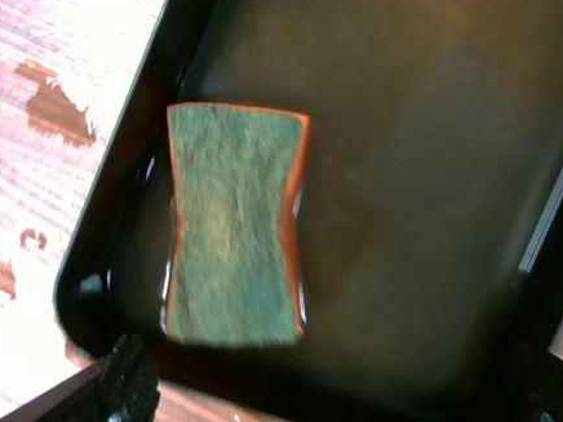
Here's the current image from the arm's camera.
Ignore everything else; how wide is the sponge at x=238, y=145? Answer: 42 millimeters
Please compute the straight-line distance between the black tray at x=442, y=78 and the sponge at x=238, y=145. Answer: 97 millimeters
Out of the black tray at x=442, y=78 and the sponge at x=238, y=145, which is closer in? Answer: the sponge
